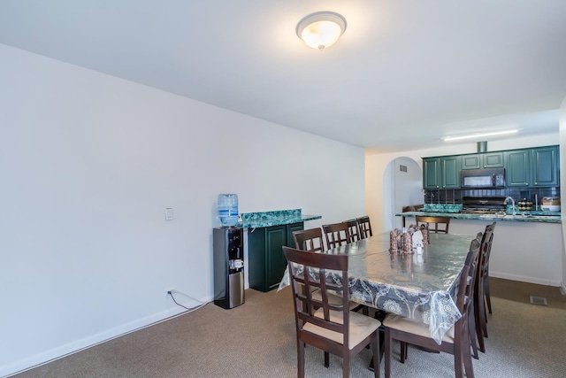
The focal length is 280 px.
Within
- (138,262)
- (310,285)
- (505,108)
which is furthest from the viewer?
(505,108)

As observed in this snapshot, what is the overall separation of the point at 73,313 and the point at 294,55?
9.62 feet

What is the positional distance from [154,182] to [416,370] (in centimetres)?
293

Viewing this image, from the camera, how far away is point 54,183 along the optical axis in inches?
94.6

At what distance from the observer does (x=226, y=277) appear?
330 cm

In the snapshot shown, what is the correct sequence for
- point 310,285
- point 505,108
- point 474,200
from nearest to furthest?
point 310,285 → point 505,108 → point 474,200

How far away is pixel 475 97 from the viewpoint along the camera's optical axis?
133 inches

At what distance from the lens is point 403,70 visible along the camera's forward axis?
265 centimetres

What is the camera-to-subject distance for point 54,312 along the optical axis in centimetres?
237

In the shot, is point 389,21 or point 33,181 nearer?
point 389,21

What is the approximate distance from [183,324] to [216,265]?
0.75 metres

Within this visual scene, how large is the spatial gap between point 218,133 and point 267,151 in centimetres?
93

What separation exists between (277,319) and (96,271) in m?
1.82

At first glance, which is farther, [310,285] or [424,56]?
[424,56]

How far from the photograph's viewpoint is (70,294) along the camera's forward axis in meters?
2.45

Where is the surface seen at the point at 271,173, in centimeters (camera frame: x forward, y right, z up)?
(446, -17, 25)

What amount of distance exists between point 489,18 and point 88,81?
3.25m

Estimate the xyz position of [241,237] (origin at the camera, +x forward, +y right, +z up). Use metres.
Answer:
(3.45, -0.50, -0.60)

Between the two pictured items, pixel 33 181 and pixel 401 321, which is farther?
pixel 33 181

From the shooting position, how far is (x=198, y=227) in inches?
135

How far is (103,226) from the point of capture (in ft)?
8.71

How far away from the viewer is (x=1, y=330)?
2127 mm

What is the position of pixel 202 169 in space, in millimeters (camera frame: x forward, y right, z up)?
(3488, -1002, 241)
